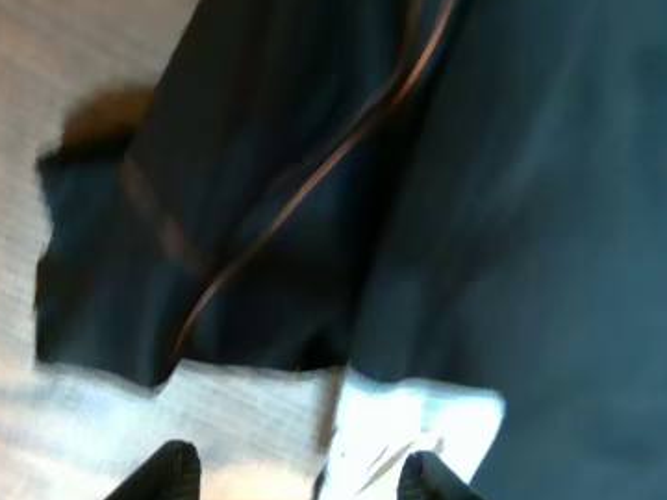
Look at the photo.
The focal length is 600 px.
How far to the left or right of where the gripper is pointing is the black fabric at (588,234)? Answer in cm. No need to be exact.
right by 5 cm
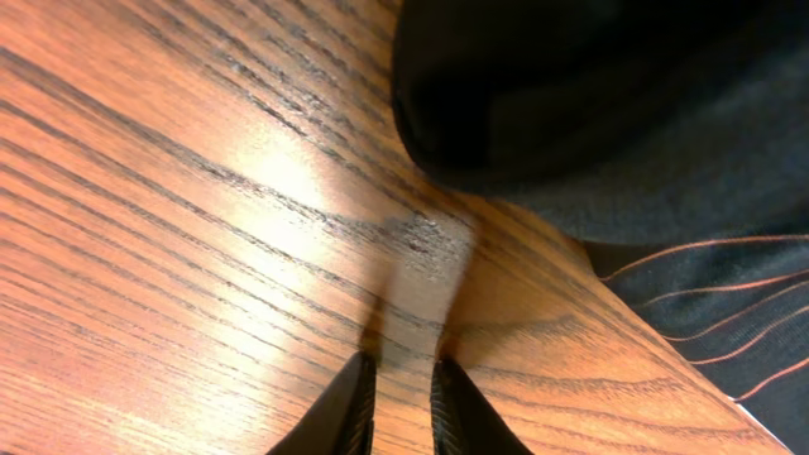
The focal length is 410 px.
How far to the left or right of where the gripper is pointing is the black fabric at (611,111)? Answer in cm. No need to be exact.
right by 3 cm
